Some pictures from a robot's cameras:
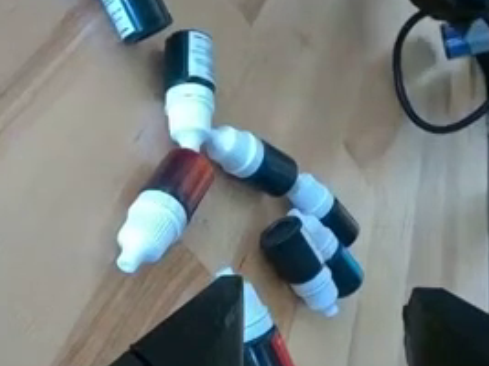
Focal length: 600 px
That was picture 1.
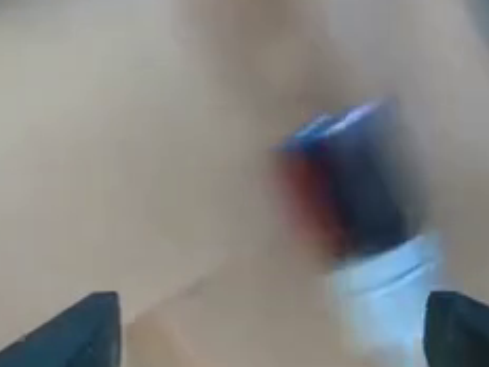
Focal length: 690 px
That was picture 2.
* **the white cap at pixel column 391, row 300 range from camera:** 0.123 m.
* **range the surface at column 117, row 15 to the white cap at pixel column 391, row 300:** 0.072 m.
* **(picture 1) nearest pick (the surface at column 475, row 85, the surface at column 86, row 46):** The surface at column 86, row 46.
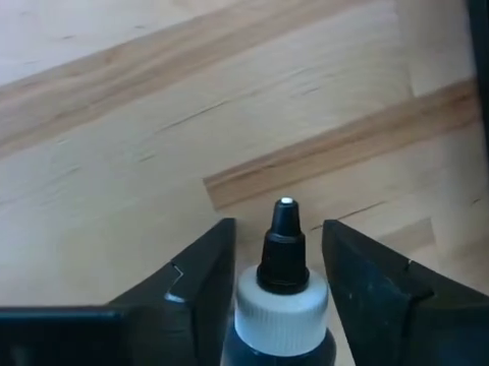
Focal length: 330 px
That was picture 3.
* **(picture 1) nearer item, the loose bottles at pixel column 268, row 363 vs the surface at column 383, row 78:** The loose bottles at pixel column 268, row 363.
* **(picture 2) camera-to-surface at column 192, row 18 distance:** 0.131 m.
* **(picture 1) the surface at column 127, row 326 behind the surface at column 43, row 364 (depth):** 0.024 m.
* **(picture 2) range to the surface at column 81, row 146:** 0.127 m.
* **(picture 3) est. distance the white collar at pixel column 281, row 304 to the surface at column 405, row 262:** 0.032 m.
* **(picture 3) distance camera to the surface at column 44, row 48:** 0.089 m.
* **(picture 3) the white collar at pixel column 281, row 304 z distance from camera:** 0.086 m.
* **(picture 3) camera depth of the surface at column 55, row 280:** 0.108 m.
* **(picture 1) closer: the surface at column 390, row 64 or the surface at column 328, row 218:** The surface at column 328, row 218.
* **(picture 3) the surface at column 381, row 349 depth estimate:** 0.068 m.
